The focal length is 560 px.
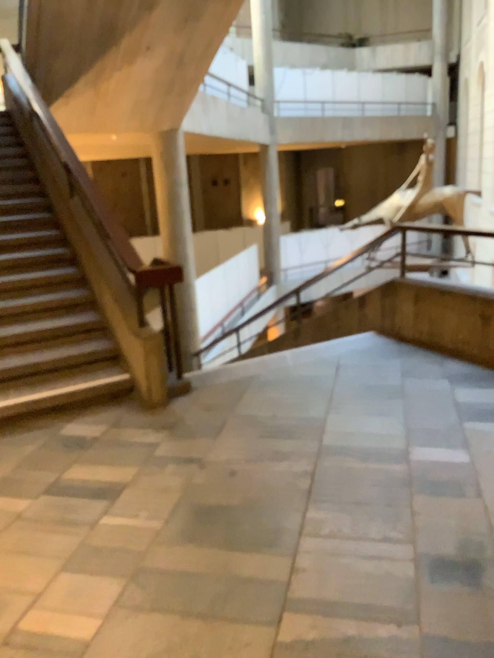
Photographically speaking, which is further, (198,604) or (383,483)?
(383,483)

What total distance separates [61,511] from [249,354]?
7.84 feet

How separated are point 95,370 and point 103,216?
3.74ft

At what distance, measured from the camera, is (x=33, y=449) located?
3.27 meters

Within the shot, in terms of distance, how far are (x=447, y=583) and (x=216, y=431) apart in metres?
1.63

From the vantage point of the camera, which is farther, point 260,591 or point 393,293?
point 393,293

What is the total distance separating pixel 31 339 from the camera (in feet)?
13.9

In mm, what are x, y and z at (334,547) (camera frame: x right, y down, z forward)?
(357, 911, 2246)

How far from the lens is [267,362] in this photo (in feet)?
14.9

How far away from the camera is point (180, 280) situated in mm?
3729

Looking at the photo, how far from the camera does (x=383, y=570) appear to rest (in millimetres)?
2098

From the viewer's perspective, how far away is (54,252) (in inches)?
189

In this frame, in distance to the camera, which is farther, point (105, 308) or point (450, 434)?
point (105, 308)

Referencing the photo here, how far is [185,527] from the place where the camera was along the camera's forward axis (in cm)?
244

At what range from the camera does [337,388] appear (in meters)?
3.88

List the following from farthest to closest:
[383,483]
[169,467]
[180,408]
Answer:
[180,408], [169,467], [383,483]

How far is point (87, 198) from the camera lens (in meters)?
4.18

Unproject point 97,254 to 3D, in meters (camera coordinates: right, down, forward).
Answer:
(-1.11, -0.50, 4.17)

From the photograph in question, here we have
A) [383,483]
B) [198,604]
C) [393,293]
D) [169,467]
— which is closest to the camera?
[198,604]

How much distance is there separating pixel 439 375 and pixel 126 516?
8.03ft

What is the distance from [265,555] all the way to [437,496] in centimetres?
86

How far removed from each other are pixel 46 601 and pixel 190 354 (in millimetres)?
2189

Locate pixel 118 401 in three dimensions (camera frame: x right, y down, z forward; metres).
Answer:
(-0.89, 0.55, 3.87)
